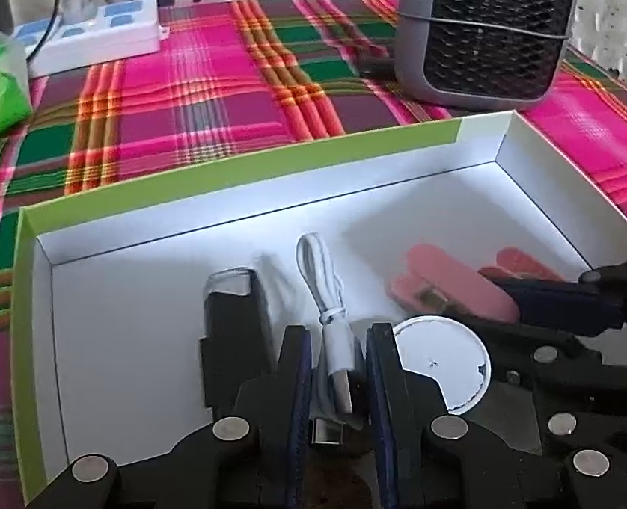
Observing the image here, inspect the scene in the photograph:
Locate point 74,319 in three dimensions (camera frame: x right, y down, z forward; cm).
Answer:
(-9.4, 2.7, 16.3)

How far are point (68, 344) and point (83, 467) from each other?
0.104 meters

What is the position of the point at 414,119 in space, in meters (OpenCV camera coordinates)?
(0.063, -0.085, 0.277)

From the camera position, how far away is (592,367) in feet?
0.335

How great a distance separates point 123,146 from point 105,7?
198mm

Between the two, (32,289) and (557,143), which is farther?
(557,143)

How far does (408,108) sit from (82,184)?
0.670 feet

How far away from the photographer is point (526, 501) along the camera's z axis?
64 millimetres

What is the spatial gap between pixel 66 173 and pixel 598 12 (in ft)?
2.477

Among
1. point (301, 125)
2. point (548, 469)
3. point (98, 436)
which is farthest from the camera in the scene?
point (301, 125)

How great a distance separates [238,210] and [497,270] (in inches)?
4.38

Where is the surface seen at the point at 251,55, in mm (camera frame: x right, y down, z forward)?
(-48, -150, 324)

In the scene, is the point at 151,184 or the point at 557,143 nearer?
the point at 151,184

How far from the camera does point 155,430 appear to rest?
0.140 meters

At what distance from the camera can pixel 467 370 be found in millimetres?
126

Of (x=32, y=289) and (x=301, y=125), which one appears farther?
(x=301, y=125)

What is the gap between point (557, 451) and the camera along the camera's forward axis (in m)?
0.089

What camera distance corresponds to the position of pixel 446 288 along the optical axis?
0.154 metres

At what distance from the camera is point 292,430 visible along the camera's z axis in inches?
3.21

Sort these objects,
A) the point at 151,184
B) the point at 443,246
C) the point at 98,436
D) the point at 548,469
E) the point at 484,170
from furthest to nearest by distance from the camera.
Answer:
1. the point at 484,170
2. the point at 443,246
3. the point at 151,184
4. the point at 98,436
5. the point at 548,469

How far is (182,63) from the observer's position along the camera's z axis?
12.25 inches

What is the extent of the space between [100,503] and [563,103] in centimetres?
38.2

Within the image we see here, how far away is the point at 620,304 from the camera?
0.126m
